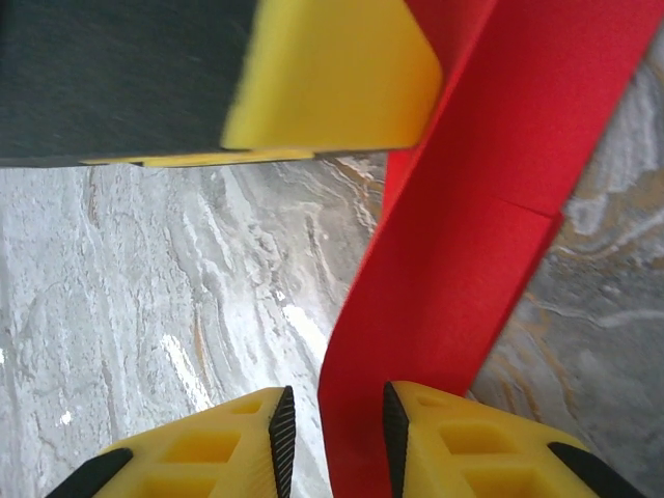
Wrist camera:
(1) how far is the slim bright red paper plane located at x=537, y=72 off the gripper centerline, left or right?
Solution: Around 0.041m right.
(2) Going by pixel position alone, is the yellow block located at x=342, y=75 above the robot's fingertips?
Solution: Yes.
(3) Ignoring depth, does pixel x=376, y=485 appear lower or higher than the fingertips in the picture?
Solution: Pixel x=376, y=485 is lower in the picture.
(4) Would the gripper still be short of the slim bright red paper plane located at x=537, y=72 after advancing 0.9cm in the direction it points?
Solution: yes
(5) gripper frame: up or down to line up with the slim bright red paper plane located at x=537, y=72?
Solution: It's up in the gripper's frame.
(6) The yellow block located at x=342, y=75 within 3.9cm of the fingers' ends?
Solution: no
